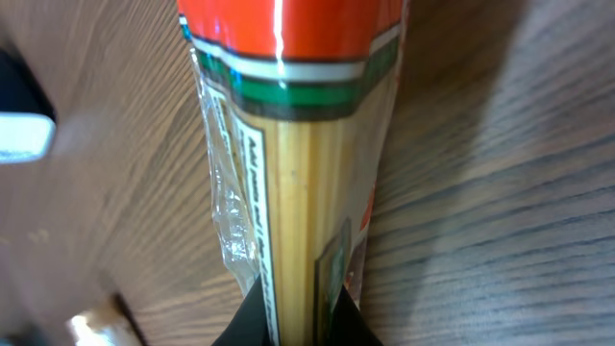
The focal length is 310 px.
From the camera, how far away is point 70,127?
315mm

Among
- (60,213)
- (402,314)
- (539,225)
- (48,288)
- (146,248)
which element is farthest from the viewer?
(48,288)

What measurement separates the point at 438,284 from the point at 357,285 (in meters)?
0.043

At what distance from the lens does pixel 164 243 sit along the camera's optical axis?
278 millimetres

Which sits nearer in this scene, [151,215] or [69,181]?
[151,215]

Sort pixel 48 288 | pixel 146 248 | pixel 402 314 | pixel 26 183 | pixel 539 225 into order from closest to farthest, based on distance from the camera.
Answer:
pixel 539 225, pixel 402 314, pixel 146 248, pixel 26 183, pixel 48 288

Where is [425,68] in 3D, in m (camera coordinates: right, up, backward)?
(0.051, 0.044, -0.131)

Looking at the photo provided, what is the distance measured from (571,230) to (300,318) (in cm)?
12.0

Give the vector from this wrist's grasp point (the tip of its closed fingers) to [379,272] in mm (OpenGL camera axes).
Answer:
(41, -20, -75)

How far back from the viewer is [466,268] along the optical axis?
14.5 cm

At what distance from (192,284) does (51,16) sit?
0.272m

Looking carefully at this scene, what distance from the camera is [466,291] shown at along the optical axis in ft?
0.484

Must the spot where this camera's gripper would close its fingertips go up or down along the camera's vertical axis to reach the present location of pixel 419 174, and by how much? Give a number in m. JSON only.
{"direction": "up", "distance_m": 0.034}

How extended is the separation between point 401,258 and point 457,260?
0.088 ft

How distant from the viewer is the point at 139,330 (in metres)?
0.358

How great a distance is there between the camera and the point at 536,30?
0.109 meters

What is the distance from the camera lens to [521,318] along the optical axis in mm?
138

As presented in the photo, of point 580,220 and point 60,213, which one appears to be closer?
point 580,220

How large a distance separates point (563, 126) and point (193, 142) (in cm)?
20.5

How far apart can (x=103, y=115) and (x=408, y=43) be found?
0.268 m

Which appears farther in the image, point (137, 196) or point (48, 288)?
point (48, 288)

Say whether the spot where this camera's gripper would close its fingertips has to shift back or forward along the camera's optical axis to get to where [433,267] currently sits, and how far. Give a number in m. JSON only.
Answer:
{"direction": "forward", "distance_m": 0.058}

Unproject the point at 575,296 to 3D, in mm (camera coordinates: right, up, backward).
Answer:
(109, -50, -125)

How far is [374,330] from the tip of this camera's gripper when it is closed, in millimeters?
113

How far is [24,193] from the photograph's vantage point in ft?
1.449

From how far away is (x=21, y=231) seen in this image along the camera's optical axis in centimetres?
49.8

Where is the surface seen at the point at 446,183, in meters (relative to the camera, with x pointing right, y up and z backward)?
(0.063, -0.005, -0.139)
